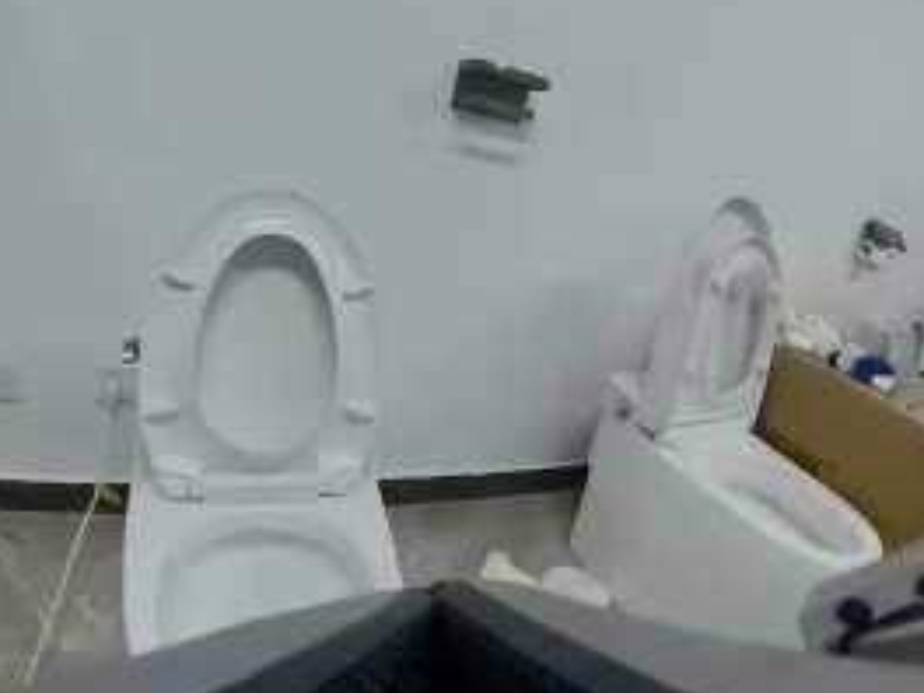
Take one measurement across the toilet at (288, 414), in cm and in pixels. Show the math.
Actual size ≈ 34.1 cm
Edges: (142, 428), (375, 406)
Size in the image = √((375 - 142)² + (428 - 406)²) = 234 px
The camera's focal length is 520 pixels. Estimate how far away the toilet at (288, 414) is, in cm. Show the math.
Distance = focal length × actual size / size in the image = 520 × 34.1 / 234 = 75.8 cm
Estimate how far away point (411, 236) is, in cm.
110.0
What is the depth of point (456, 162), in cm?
106.6
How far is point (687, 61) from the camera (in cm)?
113.4
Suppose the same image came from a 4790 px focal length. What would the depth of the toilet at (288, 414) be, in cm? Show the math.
Distance = focal length × actual size / size in the image = 4790 × 34.1 / 234 = 698.0 cm
